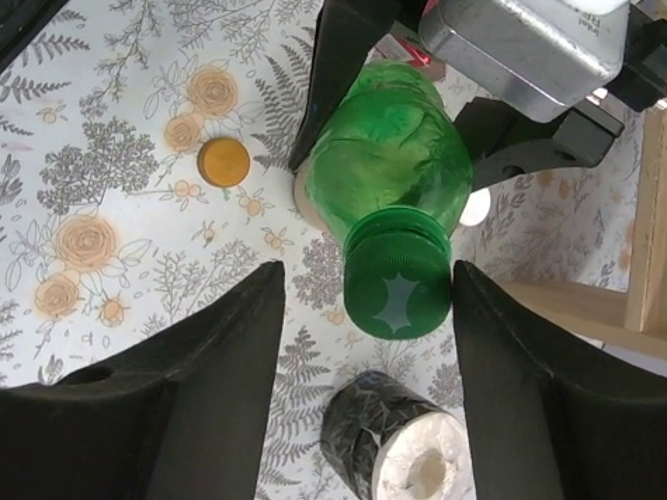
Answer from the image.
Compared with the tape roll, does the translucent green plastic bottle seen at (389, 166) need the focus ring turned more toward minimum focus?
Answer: yes
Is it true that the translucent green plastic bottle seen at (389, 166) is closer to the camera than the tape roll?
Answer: yes
